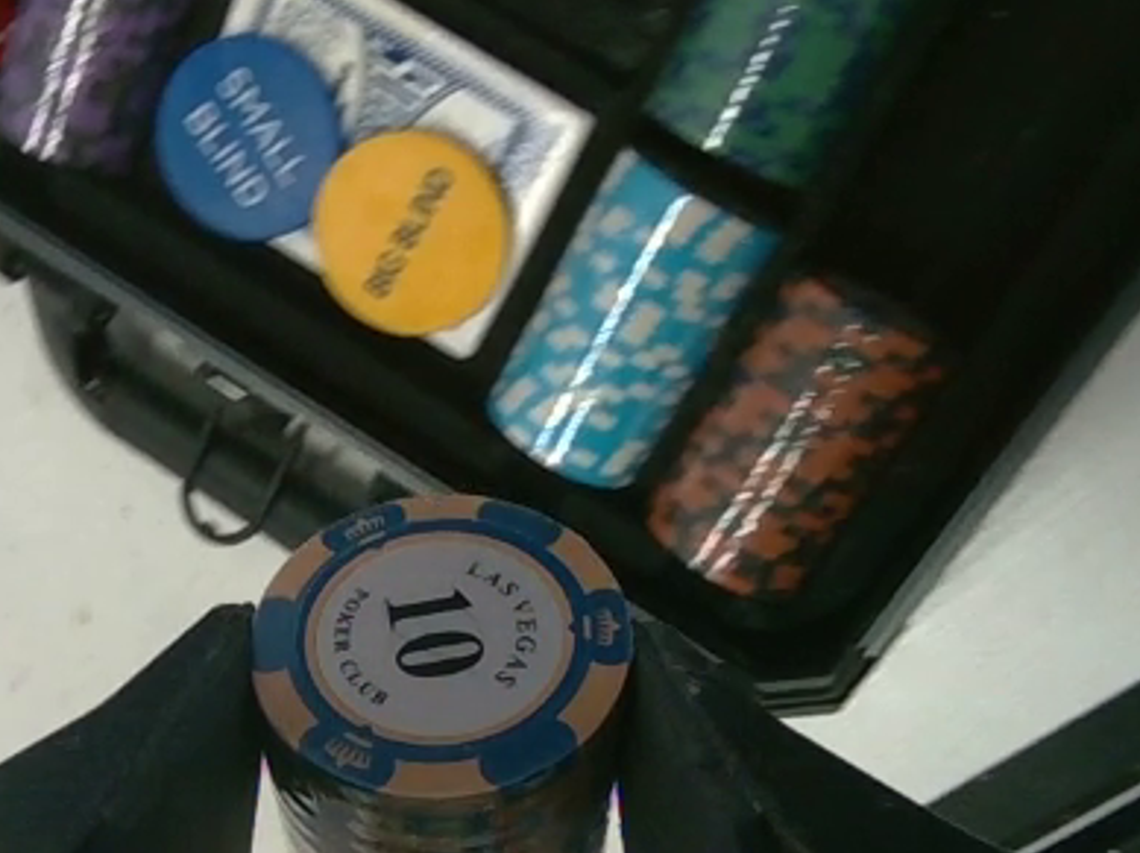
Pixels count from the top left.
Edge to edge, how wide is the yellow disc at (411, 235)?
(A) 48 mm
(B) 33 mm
A

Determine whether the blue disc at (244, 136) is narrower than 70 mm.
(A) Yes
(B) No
A

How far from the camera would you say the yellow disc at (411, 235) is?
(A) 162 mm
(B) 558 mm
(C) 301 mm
C

